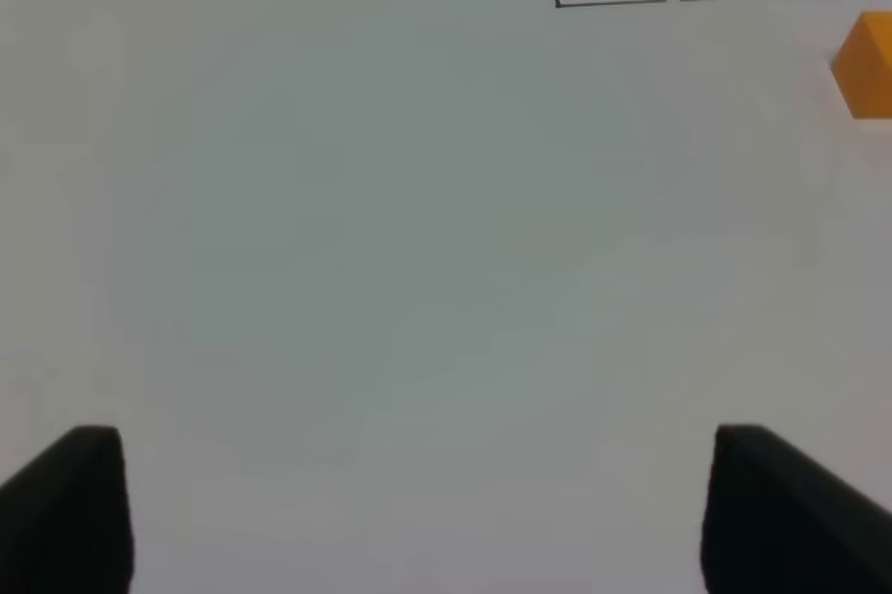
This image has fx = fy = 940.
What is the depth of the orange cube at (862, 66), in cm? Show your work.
Actual span ≈ 5.1 cm
Opposite edges: (862, 16), (862, 117)
Span in pixels = 117 - 16 = 101 px
Depth = focal length × actual span / span in pixels = 940 × 5.1 / 101 = 47.5 cm
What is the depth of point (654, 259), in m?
0.42
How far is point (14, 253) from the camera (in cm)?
39.4
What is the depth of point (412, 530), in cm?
33.6
